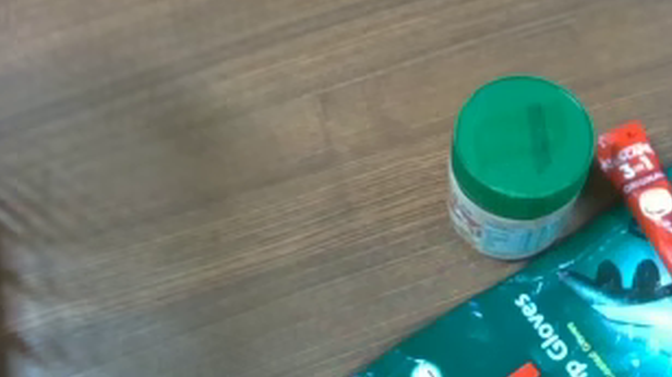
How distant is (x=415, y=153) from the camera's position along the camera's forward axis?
415mm

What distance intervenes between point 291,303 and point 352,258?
40 mm

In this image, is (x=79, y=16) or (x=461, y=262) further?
(x=79, y=16)

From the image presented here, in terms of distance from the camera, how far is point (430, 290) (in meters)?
0.38

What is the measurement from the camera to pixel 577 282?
1.164 ft

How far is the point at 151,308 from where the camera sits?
395 millimetres

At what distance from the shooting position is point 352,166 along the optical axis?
416 mm

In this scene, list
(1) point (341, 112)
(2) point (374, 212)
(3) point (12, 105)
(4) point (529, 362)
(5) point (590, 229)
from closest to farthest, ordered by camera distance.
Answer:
1. (4) point (529, 362)
2. (5) point (590, 229)
3. (2) point (374, 212)
4. (1) point (341, 112)
5. (3) point (12, 105)

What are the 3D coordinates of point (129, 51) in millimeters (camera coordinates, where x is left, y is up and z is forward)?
(129, 88, 473)

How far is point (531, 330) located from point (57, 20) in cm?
36.3

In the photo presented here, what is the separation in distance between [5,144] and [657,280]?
0.38 m

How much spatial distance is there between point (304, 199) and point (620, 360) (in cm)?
19.1

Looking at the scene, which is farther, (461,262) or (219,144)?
(219,144)

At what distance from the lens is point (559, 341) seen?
0.34m

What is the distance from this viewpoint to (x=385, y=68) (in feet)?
1.45

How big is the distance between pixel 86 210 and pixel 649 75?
0.34m

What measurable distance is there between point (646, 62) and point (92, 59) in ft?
1.15

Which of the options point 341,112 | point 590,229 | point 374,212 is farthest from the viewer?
point 341,112

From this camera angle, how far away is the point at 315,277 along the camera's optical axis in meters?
0.39

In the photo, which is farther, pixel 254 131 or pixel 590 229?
pixel 254 131

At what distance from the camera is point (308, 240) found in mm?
400

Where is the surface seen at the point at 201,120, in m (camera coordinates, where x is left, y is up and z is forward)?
(0.079, 0.041, 0.443)

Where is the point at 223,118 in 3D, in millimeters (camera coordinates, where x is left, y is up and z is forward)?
(66, 42, 442)
